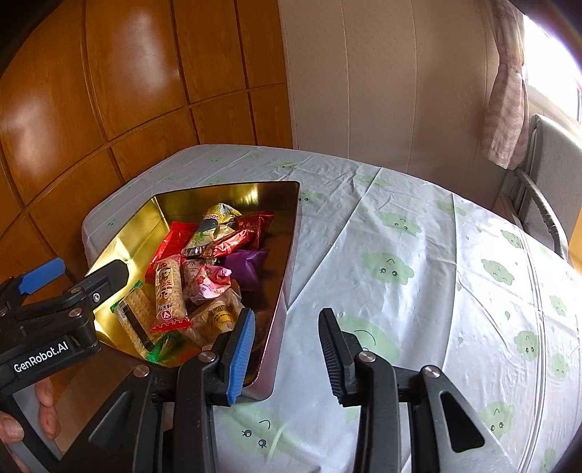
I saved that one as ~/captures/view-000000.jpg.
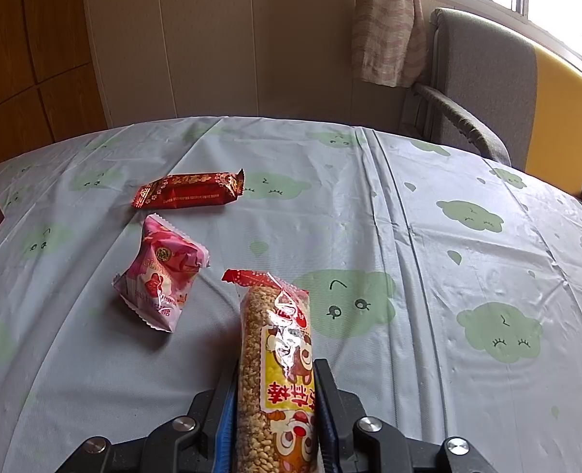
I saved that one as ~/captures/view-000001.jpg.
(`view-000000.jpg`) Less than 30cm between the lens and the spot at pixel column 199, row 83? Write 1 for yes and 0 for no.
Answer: 0
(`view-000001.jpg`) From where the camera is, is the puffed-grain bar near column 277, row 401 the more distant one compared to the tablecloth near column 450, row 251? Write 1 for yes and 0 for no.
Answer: 0
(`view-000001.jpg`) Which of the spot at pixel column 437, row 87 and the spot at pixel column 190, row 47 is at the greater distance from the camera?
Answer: The spot at pixel column 190, row 47
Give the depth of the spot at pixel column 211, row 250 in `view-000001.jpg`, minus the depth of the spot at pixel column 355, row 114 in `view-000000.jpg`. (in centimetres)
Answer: -97.5cm
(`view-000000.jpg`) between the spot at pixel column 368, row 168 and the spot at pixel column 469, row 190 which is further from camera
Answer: The spot at pixel column 469, row 190
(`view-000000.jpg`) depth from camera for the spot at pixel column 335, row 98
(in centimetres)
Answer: ~114.6cm
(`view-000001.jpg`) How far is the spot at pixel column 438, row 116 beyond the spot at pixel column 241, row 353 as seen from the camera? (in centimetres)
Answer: ~78.8cm
